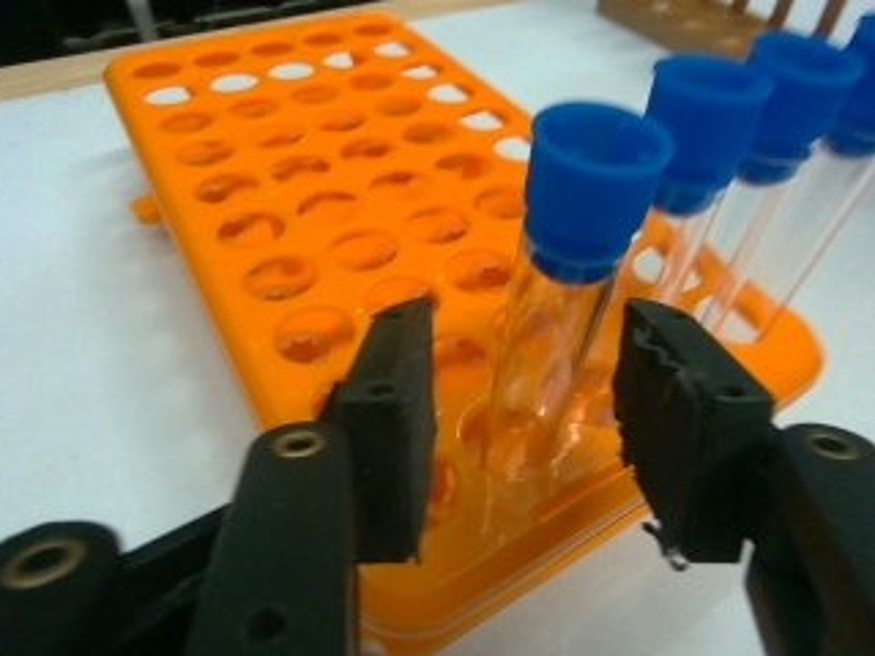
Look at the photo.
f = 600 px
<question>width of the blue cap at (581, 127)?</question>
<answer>0.015 meters</answer>
